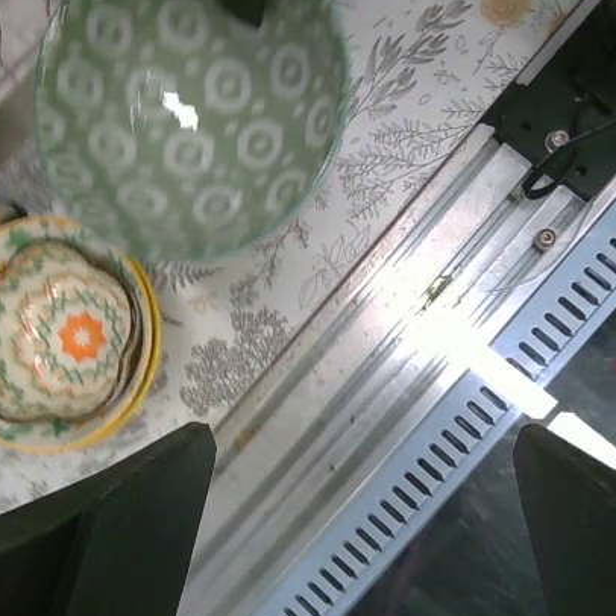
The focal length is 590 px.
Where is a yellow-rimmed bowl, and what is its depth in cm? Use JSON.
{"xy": [44, 437], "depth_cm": 30.8}
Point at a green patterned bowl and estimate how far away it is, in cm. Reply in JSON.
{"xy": [188, 123], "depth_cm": 25.3}
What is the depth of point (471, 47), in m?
0.348
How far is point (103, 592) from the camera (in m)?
0.091
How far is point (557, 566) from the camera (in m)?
0.122
